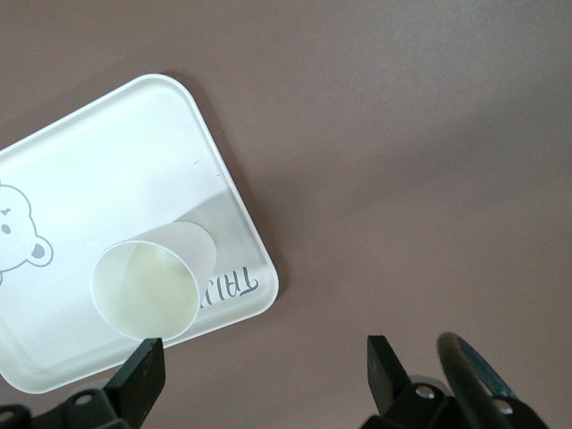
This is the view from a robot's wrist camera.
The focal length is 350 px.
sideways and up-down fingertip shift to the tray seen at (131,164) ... left by 121 mm; up by 88 mm
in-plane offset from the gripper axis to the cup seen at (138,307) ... left by 104 mm; down by 23 mm
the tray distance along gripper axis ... 142 mm
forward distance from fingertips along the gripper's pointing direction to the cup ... 101 mm
